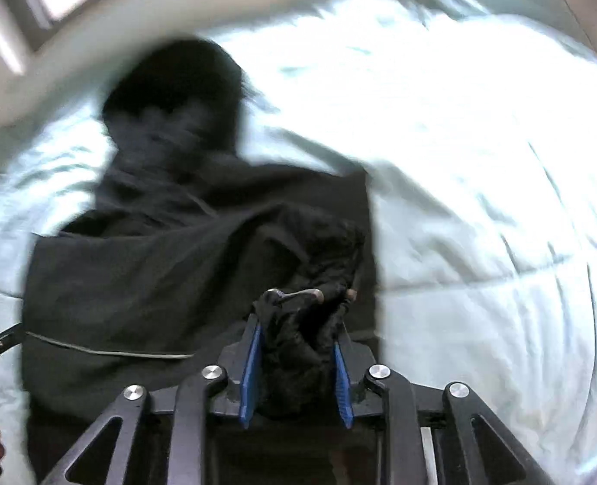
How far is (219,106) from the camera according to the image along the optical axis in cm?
30.0

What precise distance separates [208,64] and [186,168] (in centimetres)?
17.2

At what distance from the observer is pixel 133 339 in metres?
0.22

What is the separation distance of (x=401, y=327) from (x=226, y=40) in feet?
1.96

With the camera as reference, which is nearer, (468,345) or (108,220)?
(468,345)

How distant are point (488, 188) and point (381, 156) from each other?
13.7cm

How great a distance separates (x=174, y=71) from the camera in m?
0.30

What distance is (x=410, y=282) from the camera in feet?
0.78

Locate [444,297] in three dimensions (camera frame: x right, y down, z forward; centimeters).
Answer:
(14.0, 5.1, 22.4)

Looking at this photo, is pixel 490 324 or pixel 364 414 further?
pixel 490 324

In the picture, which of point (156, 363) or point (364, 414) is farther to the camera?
point (156, 363)

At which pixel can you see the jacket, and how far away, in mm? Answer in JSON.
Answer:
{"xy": [159, 260], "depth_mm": 242}

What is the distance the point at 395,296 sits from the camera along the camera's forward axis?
0.770 feet

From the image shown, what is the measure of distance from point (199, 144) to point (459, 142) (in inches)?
12.61

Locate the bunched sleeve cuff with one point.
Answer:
(311, 312)

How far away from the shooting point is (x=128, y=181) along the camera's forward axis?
276mm

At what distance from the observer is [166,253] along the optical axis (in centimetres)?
24.3

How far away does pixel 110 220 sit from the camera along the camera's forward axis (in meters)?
0.28

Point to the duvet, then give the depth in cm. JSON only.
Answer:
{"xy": [492, 226], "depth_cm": 23.7}

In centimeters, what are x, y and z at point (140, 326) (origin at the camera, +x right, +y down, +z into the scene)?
(-15.6, 8.2, 22.0)
